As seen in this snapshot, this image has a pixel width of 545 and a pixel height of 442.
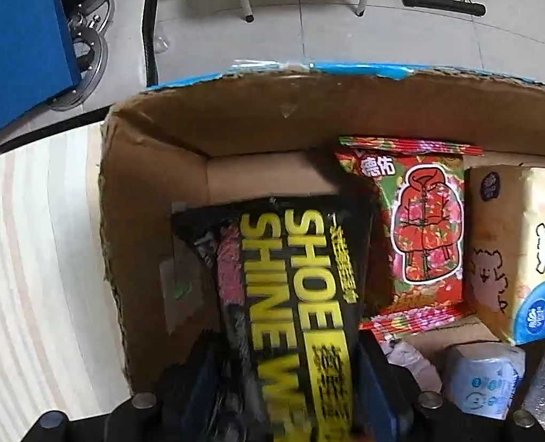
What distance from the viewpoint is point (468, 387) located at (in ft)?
0.520

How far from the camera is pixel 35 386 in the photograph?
0.230m

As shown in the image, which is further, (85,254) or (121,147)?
(85,254)

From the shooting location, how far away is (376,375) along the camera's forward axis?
81 millimetres

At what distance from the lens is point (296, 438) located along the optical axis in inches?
3.52

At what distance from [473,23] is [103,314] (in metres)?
1.228

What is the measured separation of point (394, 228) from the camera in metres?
0.147

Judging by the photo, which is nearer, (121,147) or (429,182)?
(121,147)

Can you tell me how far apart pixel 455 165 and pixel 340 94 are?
0.096 meters

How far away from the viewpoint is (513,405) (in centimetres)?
17.0

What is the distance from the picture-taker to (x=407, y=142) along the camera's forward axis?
0.480ft

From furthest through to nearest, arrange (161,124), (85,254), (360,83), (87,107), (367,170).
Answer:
(87,107), (85,254), (367,170), (161,124), (360,83)

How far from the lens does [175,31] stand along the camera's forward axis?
85.1 cm

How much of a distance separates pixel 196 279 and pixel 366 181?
0.310 feet

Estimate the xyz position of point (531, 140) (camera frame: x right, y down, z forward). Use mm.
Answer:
(137, -47, 132)

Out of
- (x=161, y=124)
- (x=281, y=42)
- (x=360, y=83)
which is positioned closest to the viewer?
(x=360, y=83)

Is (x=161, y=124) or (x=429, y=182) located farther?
(x=429, y=182)

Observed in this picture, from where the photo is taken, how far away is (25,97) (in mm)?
434

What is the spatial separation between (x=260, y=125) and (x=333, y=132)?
35 millimetres

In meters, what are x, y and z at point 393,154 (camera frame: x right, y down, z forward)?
(0.057, -0.033, 0.148)

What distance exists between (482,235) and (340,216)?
0.307 feet

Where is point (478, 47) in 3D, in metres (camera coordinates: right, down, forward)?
(0.659, -0.587, 0.811)

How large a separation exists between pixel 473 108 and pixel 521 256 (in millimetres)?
78
